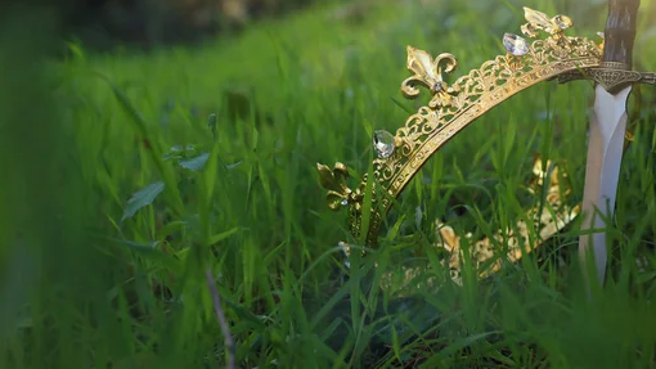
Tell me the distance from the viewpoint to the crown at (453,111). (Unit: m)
around 0.493 metres
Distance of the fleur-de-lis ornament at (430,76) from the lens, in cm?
around 49.9 centimetres
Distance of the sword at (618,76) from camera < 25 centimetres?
no
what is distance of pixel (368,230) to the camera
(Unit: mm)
around 507 millimetres
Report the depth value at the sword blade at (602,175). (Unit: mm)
around 469 millimetres
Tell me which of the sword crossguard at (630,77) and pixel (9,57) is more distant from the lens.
the sword crossguard at (630,77)
